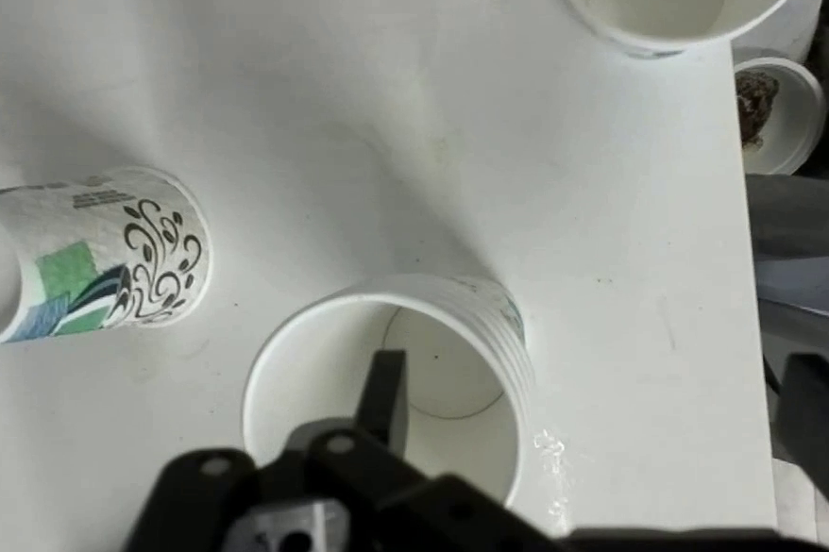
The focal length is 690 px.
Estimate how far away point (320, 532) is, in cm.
11.5
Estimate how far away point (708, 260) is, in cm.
33.0
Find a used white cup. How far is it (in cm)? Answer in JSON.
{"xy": [663, 9], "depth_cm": 31.0}
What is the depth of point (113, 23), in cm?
36.2
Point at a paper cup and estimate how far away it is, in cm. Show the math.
Position in the image: (66, 258)
Endpoints: (46, 185), (62, 334)
Size in the image = √((62 − 46)² + (334 − 185)²) = 150 px
Physical size ≈ 6.5 cm
Depth = focal length × physical size ÷ size in the image = 690 × 6.5 ÷ 150 = 29.9 cm
